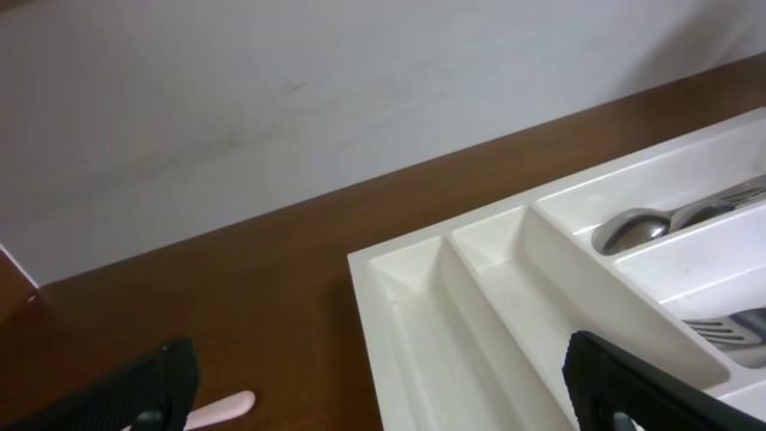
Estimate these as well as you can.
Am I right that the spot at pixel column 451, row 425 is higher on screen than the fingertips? No.
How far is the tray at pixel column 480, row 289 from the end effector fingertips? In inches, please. I estimate 8.6 in.
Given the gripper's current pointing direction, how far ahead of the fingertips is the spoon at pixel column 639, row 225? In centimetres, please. Close to 23.5 cm.
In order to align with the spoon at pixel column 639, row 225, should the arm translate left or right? Hmm, right.
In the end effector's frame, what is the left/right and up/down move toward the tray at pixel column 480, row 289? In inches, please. Go 2.9 in right and 4.3 in down.
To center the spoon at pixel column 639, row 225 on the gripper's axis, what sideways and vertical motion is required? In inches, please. Go 9.0 in right and 3.4 in down.
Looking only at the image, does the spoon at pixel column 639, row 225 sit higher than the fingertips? Yes.
